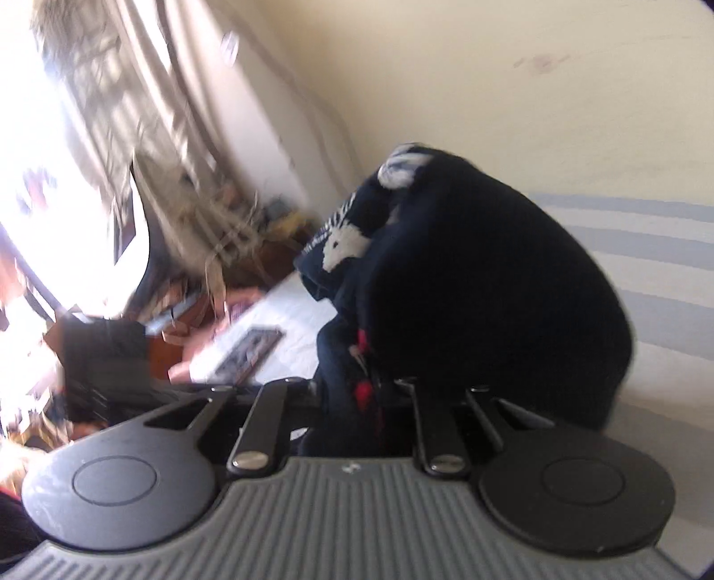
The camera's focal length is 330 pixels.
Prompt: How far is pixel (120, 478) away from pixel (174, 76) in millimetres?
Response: 1173 mm

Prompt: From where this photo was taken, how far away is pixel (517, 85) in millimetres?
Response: 432 mm

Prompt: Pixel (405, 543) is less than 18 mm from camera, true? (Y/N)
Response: N

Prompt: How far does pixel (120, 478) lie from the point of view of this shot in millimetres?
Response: 44 mm

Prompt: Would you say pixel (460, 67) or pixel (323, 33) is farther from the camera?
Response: pixel (323, 33)

